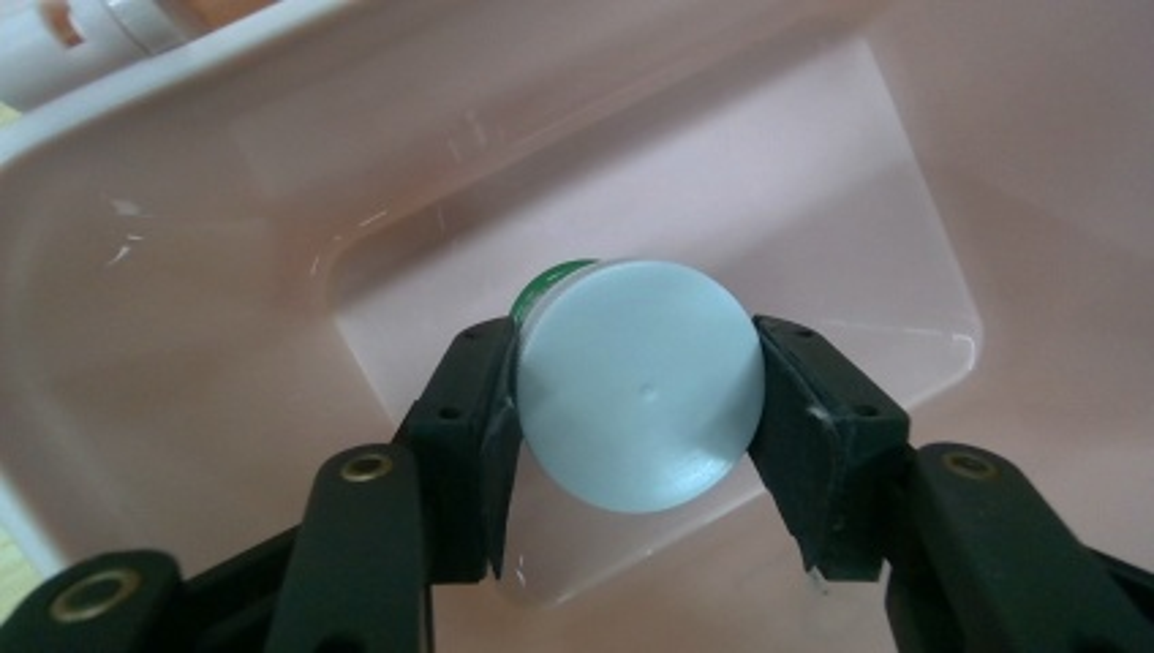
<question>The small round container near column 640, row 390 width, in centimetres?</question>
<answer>Approx. 3.9 cm.</answer>
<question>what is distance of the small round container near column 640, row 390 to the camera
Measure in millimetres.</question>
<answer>Approx. 93 mm.</answer>
